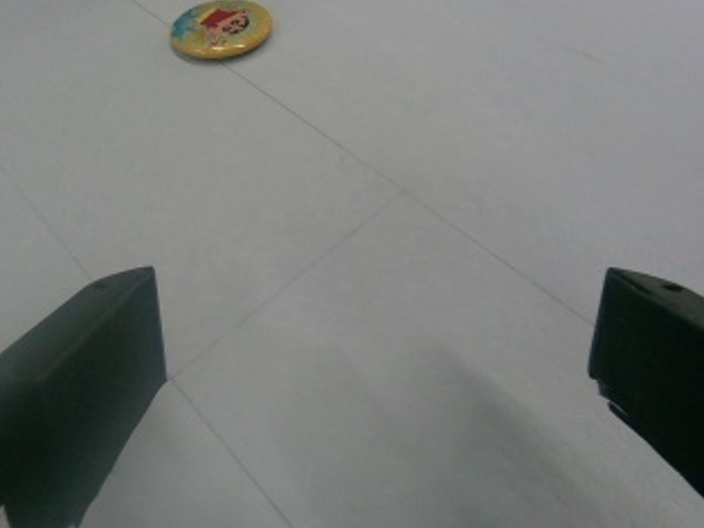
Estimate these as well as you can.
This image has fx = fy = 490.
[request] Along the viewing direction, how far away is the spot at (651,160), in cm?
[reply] 17.3
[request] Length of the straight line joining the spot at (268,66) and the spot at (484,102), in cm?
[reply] 8.8
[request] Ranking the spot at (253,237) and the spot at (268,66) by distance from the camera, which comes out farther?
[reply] spot at (268,66)
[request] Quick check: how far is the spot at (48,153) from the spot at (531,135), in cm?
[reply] 17.5
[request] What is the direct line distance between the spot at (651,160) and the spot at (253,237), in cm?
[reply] 13.9
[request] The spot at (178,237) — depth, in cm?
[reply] 15.2
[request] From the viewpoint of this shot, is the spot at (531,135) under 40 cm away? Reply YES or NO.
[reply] YES
